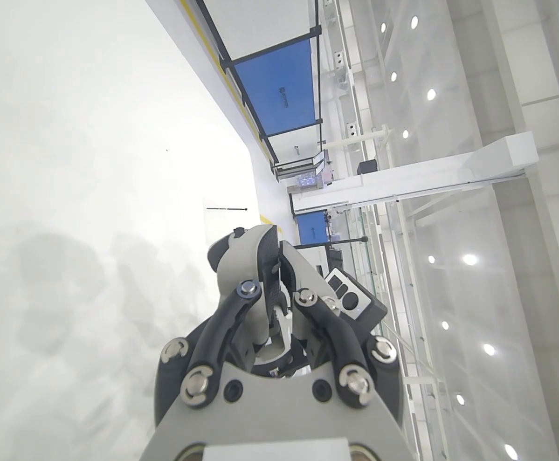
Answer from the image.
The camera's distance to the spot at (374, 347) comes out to 0.07m.
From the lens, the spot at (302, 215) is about 5.09m away.
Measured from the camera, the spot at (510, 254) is 2.74m away.
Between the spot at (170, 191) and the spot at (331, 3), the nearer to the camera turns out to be the spot at (170, 191).
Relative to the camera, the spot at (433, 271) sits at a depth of 4.09m.
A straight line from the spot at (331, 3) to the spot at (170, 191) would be 6.33m long.
